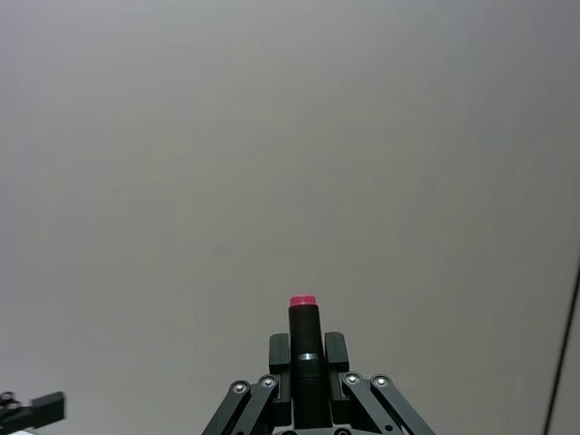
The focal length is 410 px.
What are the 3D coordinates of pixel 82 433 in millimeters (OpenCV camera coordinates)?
(-249, 259, 483)

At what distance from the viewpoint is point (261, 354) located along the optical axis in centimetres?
40.4

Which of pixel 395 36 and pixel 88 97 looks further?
pixel 88 97

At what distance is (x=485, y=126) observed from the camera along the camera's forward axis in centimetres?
32.8

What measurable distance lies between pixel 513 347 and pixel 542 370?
29 mm

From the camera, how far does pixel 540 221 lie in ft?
1.054

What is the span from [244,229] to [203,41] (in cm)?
18.6

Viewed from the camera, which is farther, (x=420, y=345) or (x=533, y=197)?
(x=420, y=345)

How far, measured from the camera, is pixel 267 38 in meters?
0.375

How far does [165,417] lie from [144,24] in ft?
1.368

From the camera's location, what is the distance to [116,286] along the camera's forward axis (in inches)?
17.71

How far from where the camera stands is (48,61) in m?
0.451

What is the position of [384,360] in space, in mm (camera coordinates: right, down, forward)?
(86, 130, 367)

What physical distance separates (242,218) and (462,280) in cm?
20.8

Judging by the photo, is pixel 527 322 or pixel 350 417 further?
pixel 527 322

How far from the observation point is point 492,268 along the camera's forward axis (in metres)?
0.334

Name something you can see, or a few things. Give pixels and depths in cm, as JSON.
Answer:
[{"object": "red-tipped pen", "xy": [302, 349], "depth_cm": 14.4}]

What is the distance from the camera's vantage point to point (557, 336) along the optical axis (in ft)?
1.062
